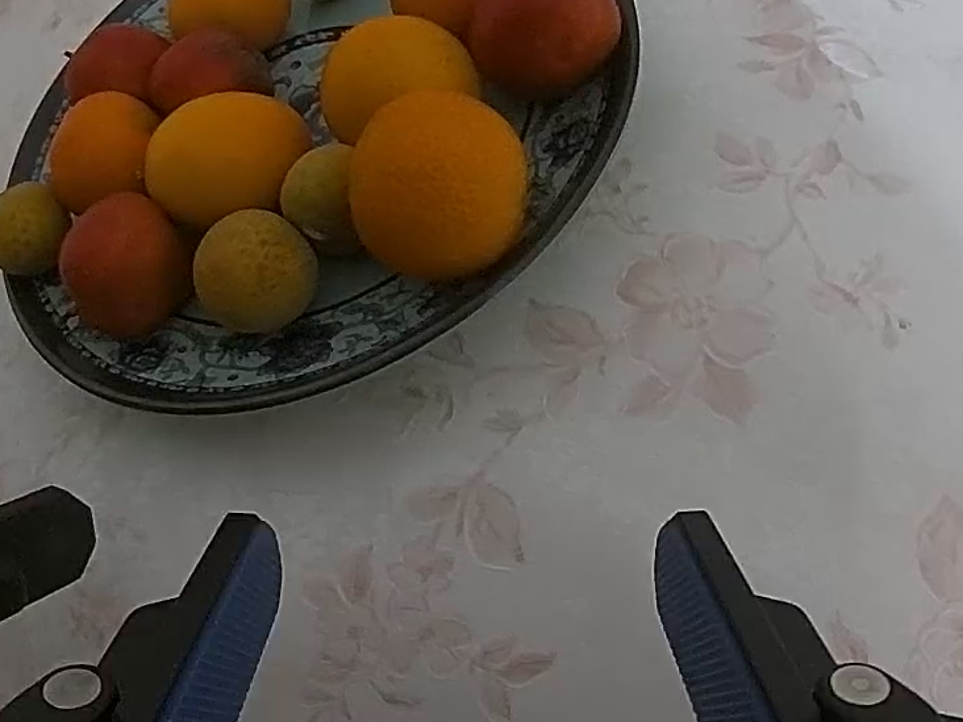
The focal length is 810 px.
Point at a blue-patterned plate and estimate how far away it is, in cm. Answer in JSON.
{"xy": [371, 318], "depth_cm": 16.5}
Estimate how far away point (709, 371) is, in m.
0.152
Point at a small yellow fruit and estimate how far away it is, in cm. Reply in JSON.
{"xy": [254, 271], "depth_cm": 15.7}
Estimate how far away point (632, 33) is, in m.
0.171
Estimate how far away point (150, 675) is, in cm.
7.7
